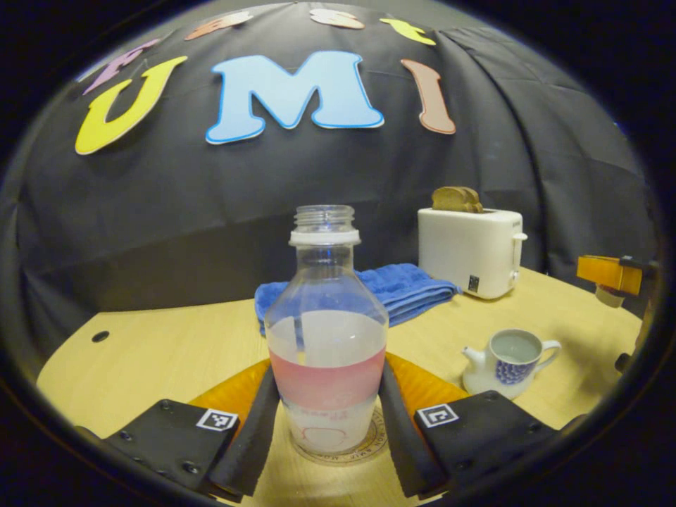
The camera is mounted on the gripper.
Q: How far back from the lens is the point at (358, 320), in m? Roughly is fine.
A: 0.09 metres
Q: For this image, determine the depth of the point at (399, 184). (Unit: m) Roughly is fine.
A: 0.41 metres
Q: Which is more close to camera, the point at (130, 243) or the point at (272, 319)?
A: the point at (272, 319)
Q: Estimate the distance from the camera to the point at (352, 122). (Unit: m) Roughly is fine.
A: 0.36 metres
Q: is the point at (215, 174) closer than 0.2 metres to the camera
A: no
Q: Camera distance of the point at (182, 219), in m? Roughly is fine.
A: 0.35 metres
